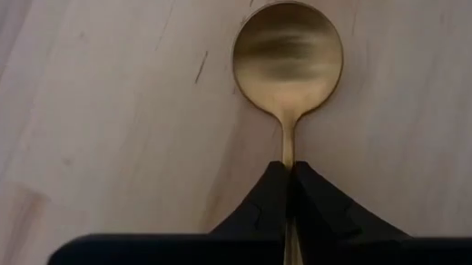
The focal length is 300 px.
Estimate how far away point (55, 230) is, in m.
0.112
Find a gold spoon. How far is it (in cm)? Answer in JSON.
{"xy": [287, 57], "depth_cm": 9.9}
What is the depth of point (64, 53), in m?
0.114
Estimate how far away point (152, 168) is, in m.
0.107
